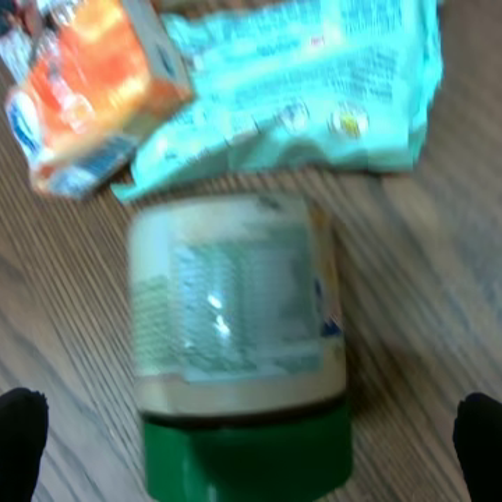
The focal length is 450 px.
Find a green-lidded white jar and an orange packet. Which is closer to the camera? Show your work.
Green-lidded white jar: pixel (233, 272), depth ≈ 11.7 cm
Orange packet: pixel (103, 89), depth ≈ 15.5 cm
Compare the depths: 11.7 < 15.5
Answer: green-lidded white jar
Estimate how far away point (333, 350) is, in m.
0.128
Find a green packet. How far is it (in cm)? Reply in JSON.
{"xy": [317, 70], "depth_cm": 15.1}
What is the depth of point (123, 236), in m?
0.200
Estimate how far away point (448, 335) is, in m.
0.164
